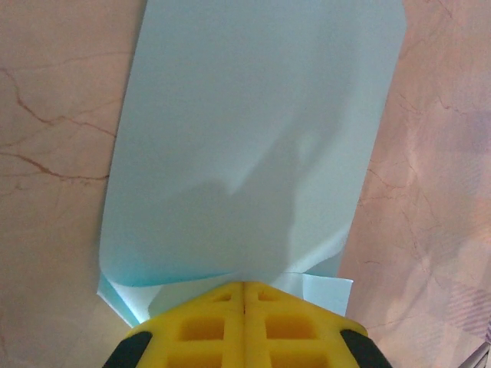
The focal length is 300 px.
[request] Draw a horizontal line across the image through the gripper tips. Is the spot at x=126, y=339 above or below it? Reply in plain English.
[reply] The spot at x=126, y=339 appears below the gripper tips in the image.
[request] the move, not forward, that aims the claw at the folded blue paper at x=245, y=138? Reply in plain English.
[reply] Depth aside, aligning with the folded blue paper at x=245, y=138 needs a move of 1 mm to the right and 47 mm up.
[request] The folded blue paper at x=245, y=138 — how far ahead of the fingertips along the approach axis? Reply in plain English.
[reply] Along the gripper's pointing direction, the folded blue paper at x=245, y=138 lies ahead of the fingertips by 15 mm.
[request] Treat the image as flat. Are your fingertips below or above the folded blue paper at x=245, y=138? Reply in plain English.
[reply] The fingertips appear below the folded blue paper at x=245, y=138 in the image.
